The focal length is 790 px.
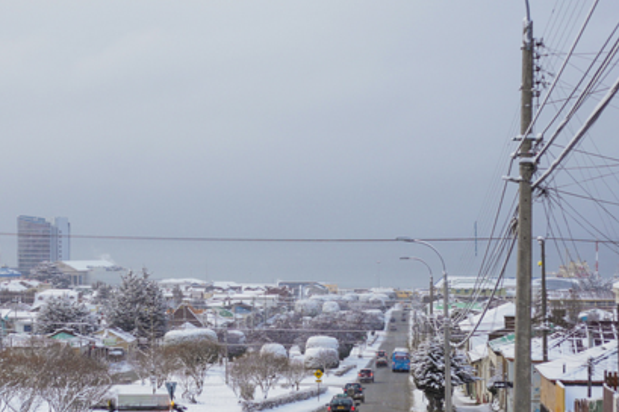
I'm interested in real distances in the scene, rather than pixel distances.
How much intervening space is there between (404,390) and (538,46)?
6390 cm

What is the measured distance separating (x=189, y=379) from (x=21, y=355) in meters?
29.3

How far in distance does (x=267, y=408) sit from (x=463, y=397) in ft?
83.2

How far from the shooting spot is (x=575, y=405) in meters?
30.5

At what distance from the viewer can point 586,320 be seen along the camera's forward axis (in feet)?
164

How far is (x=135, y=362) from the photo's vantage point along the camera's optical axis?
2841 inches

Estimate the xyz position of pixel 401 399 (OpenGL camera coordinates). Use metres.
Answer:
(7.97, -16.72, -67.96)

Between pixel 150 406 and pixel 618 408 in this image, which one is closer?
pixel 150 406

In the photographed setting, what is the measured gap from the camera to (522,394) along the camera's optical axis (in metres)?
14.8

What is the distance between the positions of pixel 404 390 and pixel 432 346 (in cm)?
2086

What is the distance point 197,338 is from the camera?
79.0 m

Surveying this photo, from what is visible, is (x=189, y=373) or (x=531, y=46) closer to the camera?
(x=531, y=46)

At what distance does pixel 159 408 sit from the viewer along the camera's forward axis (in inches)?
406

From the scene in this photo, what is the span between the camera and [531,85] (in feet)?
53.8

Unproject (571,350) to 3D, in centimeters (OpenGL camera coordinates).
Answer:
(1615, -895, -4904)

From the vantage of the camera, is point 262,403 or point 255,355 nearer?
point 262,403

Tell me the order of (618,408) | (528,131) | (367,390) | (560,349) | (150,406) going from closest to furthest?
(150,406), (528,131), (618,408), (560,349), (367,390)

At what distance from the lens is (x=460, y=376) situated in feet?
202

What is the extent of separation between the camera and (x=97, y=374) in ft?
113

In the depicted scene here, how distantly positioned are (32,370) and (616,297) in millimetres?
23308

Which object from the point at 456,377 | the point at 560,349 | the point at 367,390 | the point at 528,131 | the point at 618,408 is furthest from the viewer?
the point at 367,390

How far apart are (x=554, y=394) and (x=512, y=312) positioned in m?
43.1

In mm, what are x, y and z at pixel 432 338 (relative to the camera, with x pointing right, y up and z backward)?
(9138, -9908, -58880)
